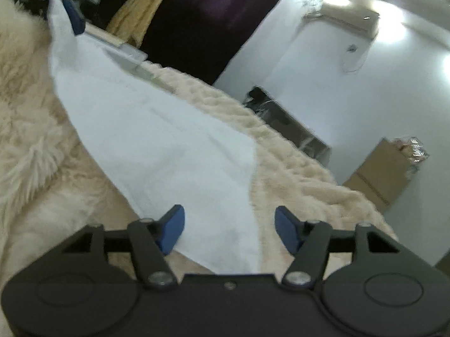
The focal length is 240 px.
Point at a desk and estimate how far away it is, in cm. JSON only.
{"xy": [281, 121], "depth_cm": 230.1}
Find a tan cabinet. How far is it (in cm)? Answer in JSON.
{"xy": [382, 169], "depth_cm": 152.7}
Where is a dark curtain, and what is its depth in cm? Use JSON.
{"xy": [209, 5], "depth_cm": 211.0}
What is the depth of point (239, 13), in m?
2.353
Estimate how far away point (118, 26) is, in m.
1.468
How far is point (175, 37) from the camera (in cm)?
216.1
